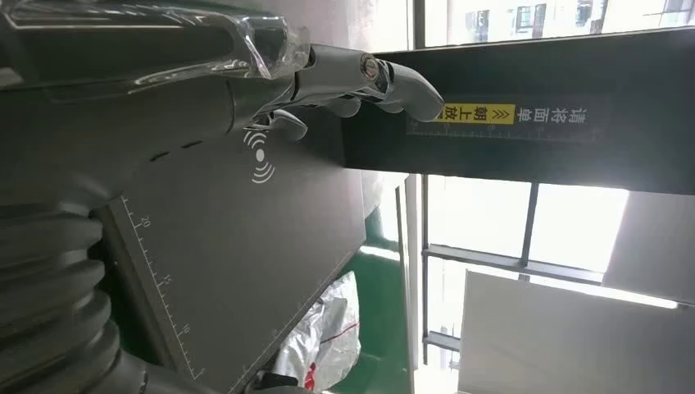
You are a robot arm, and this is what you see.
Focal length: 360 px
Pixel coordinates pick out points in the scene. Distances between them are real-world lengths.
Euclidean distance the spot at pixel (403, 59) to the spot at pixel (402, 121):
70 millimetres
